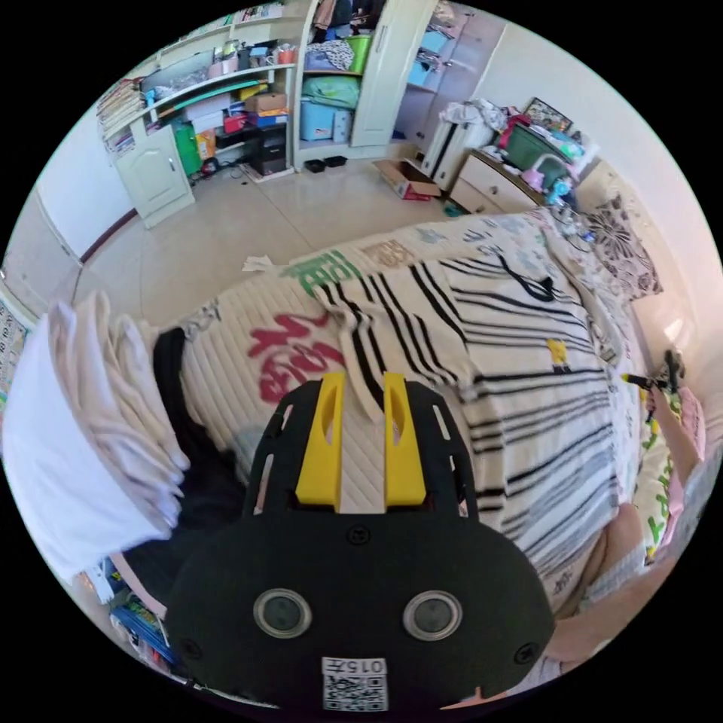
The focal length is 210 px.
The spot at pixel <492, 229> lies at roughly 42.4cm from the camera.
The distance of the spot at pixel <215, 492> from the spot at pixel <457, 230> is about 58.8cm.
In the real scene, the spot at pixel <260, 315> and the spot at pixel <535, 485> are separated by 45.1cm, point to point.
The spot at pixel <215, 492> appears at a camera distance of 13.7cm.
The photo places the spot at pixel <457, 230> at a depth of 38.5cm.
